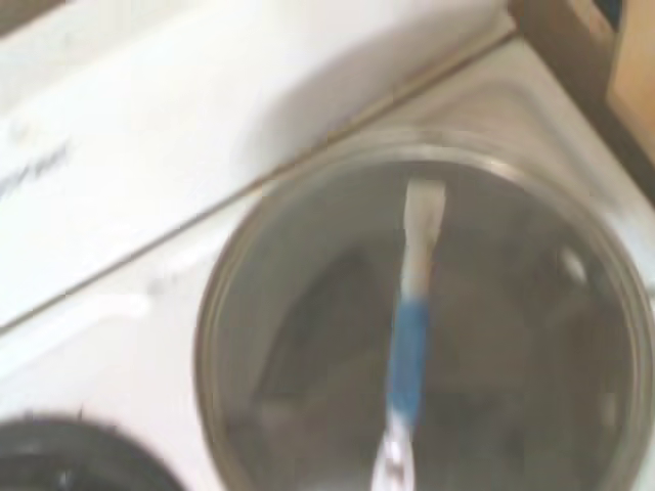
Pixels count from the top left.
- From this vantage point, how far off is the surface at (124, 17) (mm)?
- From the viewpoint of this photo, the surface at (124, 17) is 234 millimeters away.
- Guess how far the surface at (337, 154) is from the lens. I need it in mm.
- From the lens, the surface at (337, 154) is about 235 millimeters away.
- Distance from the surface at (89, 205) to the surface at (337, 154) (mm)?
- A string stretched from the surface at (337, 154) to the surface at (89, 205) would measure 129 millimeters.
